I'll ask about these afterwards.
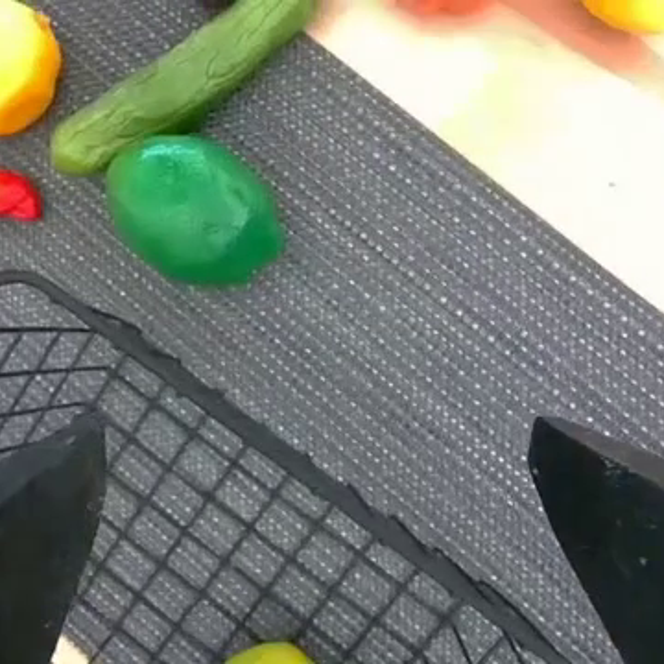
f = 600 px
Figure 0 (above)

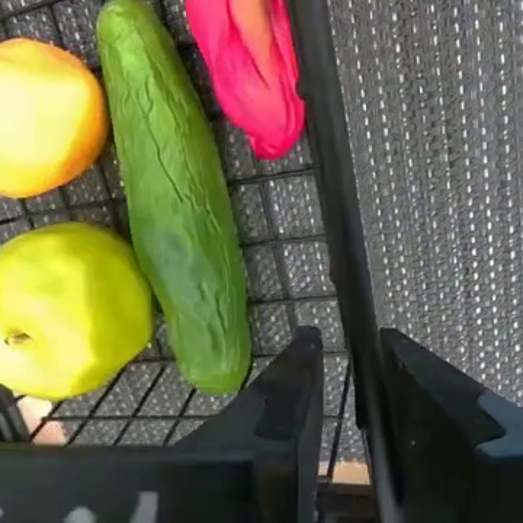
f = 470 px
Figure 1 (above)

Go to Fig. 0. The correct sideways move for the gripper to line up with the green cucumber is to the left.
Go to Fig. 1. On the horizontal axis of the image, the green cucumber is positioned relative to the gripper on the left.
